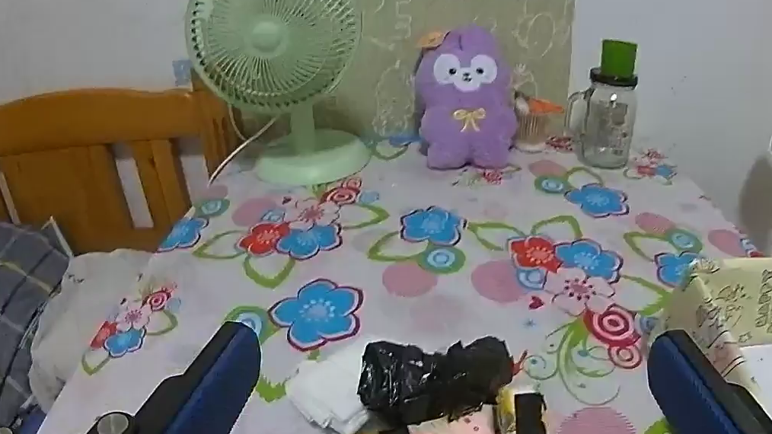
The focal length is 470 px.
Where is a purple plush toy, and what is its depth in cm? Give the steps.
Pixel: (469, 122)
Edges: (422, 103), (510, 94)
Apparent size = sqrt((510 - 422)^2 + (103 - 94)^2) = 88 px
True size ≈ 12.7 cm
Distance from the camera = focal length * true size / apparent size = 470 * 12.7 / 88 = 67.8 cm
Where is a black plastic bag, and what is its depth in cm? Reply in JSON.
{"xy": [406, 384], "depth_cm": 25.2}
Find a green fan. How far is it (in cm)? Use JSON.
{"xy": [270, 23], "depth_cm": 46.6}
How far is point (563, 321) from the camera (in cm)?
38.5
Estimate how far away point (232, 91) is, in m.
0.522
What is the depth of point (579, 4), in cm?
69.9
